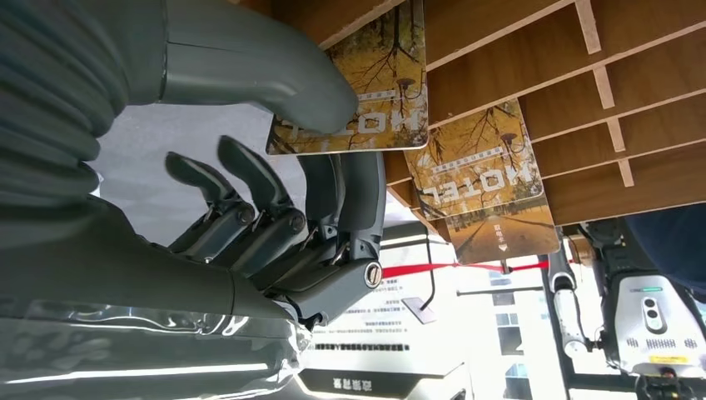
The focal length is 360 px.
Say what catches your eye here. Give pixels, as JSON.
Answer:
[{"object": "yellow autumn-print hotel card", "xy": [367, 83]}]

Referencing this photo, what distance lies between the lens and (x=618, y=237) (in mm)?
1430

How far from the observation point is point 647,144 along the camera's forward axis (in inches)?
5.57

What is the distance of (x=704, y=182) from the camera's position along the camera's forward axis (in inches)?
6.11

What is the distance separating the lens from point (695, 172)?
0.516 ft

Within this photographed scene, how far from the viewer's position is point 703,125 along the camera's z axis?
133 millimetres

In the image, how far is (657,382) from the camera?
138.7 cm
